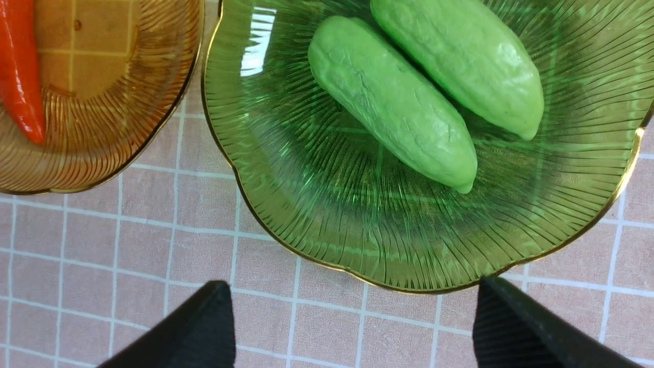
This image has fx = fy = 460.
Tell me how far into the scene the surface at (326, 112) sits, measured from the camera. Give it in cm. Looks like 30.7 centimeters.
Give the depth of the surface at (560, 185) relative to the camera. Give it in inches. About 10.5 inches.
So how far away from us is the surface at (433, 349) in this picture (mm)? It's about 302 millimeters away.
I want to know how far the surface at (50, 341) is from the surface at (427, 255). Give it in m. 0.297 meters
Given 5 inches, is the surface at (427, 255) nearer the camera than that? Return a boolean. False
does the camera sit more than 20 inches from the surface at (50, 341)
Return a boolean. False
